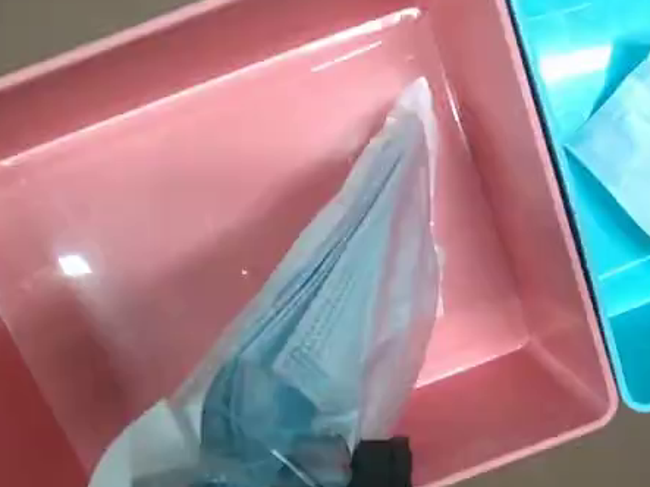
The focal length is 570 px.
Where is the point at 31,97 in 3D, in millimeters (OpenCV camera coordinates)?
(-127, -63, 268)

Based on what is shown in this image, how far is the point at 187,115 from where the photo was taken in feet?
1.113

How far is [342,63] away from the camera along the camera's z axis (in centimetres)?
33.4

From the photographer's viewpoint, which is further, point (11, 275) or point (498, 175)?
point (11, 275)

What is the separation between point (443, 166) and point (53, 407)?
0.283m

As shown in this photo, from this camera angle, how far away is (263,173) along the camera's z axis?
34.2cm

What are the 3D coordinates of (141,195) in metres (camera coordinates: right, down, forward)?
(-0.105, -0.027, 0.345)

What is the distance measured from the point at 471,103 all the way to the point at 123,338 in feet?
0.810

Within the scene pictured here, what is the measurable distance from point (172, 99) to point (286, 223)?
9.4cm

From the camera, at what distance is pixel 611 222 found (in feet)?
1.123

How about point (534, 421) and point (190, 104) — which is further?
point (190, 104)

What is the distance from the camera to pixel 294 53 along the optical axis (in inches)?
13.14

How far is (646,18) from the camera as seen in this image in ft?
1.074

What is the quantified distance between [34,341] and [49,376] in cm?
2.4

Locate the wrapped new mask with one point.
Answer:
[330,343]

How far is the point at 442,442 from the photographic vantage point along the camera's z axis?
11.53 inches

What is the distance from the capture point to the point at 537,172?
0.817 ft
